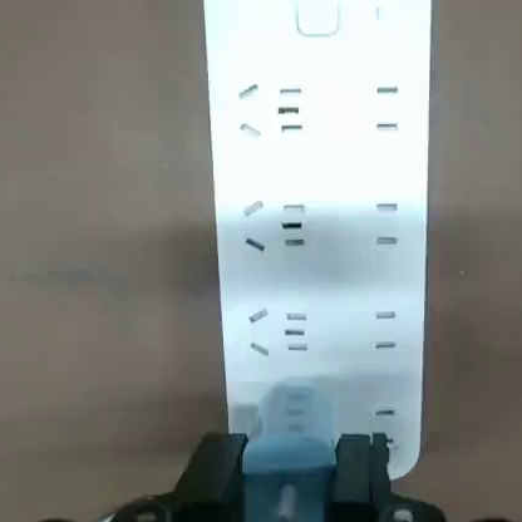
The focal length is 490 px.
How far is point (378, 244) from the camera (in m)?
0.183
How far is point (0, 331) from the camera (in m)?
0.209
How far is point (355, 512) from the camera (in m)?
0.113
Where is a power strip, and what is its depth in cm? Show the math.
Pixel: (324, 275)
Endpoints: (217, 239), (426, 239)
Size in the image = 426 - 217 = 209 px
Actual size ~ 7.8 cm
Distance = focal length * actual size / size in the image = 490 * 7.8 / 209 = 18.3 cm
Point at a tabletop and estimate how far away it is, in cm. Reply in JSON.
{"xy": [68, 314], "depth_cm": 20.8}
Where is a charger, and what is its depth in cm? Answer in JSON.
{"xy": [291, 472], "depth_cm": 12.8}
